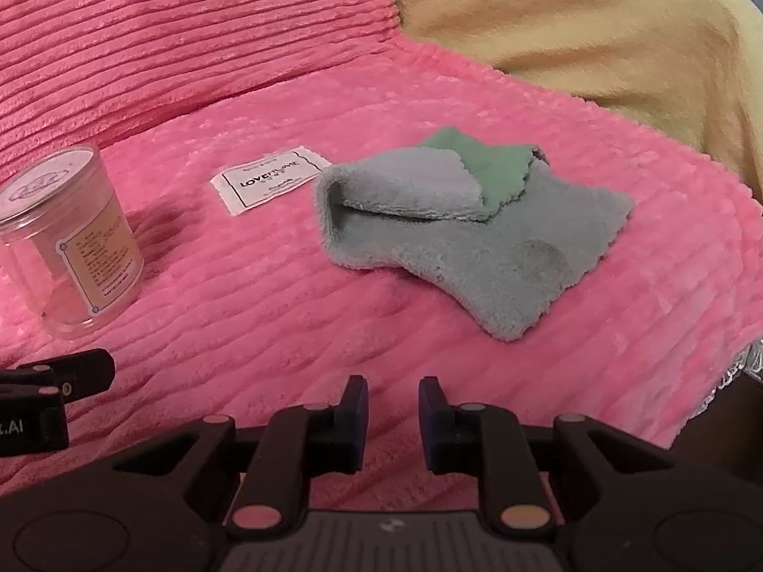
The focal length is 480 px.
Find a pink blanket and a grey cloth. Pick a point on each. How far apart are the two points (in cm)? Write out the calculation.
Pink blanket: at (243, 324), depth ≈ 23.0 cm
Grey cloth: at (506, 268), depth ≈ 23.8 cm
Difference in the image plane ≈ 13.5 cm
Depth difference = 23.8 - 23.0 = 0.8 cm
Distance = √(difference in the image plane² + depth difference²) = √(13.5² + 0.8²) = 13.5 cm
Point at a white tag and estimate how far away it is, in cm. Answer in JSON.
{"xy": [247, 185], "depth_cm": 34.8}
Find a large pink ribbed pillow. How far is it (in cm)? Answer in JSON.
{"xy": [72, 10], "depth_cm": 39.4}
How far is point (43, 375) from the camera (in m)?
0.142
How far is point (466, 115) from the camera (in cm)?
41.7
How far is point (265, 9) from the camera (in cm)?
54.7
